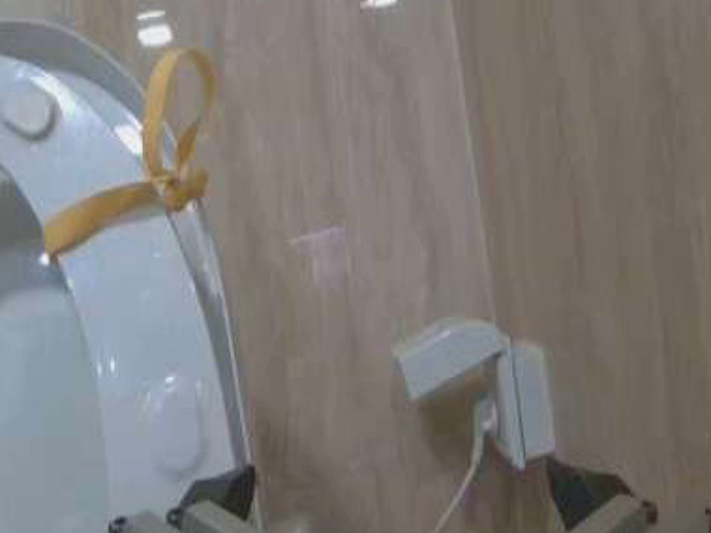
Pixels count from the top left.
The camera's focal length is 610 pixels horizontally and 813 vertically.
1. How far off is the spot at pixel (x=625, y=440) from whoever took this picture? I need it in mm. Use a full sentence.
From where the picture was taken, the spot at pixel (x=625, y=440) is about 491 millimetres away.
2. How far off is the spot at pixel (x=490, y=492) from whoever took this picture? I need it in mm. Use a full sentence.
From where the picture was taken, the spot at pixel (x=490, y=492) is about 707 millimetres away.
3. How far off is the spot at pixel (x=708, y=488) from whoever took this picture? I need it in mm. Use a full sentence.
From where the picture was taken, the spot at pixel (x=708, y=488) is about 388 millimetres away.
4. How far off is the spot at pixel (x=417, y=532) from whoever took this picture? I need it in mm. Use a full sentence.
From where the picture was taken, the spot at pixel (x=417, y=532) is about 709 millimetres away.
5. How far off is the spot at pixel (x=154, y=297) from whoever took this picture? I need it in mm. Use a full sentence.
From where the picture was taken, the spot at pixel (x=154, y=297) is about 394 millimetres away.
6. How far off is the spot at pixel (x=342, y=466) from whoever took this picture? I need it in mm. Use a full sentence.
From where the picture was taken, the spot at pixel (x=342, y=466) is about 719 millimetres away.
